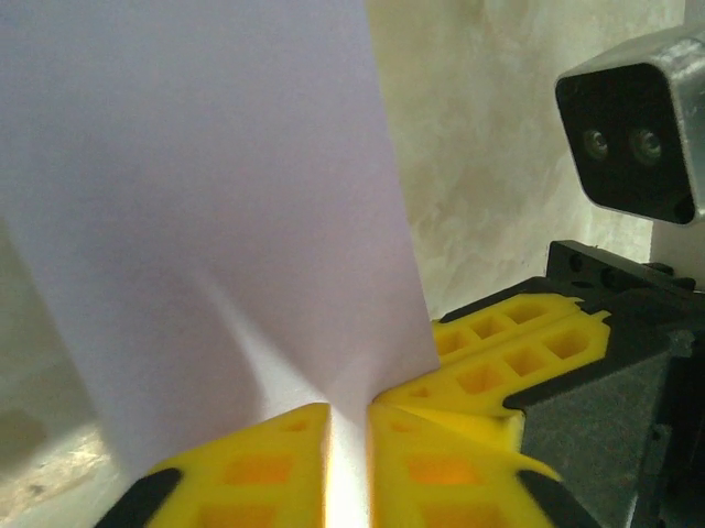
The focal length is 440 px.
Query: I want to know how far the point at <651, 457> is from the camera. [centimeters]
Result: 10.4 cm
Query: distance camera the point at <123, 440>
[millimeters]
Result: 102 mm
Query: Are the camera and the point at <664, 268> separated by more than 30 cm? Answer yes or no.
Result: no
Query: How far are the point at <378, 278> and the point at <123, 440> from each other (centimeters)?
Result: 7.2 cm
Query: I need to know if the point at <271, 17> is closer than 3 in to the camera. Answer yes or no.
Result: no
